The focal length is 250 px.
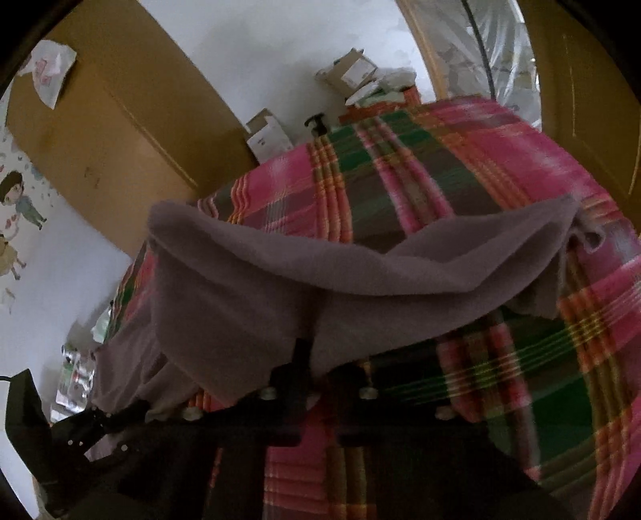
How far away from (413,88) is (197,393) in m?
1.064

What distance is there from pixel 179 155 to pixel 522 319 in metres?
0.977

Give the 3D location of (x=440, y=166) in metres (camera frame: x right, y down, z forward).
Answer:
(0.103, -0.096, 0.172)

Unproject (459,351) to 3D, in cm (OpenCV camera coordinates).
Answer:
(6.8, 3.3, 10.0)

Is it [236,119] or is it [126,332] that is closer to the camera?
[126,332]

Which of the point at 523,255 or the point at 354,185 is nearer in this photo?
the point at 523,255

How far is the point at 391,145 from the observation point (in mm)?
221

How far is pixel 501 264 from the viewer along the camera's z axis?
9.6 centimetres

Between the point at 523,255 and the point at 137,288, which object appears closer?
the point at 523,255

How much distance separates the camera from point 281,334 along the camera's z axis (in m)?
0.134

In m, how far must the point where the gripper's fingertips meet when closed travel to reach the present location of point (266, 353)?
0.032

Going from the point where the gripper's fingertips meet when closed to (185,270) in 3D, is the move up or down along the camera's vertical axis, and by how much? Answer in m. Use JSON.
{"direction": "up", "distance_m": 0.043}

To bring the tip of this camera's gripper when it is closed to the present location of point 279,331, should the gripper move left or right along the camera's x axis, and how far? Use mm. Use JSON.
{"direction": "left", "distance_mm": 22}

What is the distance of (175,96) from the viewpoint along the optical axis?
659 millimetres

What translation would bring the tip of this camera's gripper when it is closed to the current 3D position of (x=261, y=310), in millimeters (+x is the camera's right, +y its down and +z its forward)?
(-32, -20, 5)

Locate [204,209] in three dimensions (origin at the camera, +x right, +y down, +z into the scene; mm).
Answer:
(-179, -113, 349)

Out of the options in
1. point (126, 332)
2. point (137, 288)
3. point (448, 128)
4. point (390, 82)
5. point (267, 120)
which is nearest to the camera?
point (448, 128)

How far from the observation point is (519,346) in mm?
85

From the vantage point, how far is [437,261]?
0.121 m

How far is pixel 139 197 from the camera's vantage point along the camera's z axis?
78.1cm

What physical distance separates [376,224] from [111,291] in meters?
1.509

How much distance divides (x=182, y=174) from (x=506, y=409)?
966mm

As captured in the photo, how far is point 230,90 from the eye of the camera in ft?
2.927

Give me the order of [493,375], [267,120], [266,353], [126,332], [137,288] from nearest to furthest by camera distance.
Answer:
[493,375], [266,353], [126,332], [137,288], [267,120]

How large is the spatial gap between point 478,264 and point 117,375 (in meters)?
0.418

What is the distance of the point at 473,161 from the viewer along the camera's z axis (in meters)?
0.157

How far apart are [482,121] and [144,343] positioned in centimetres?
47.8
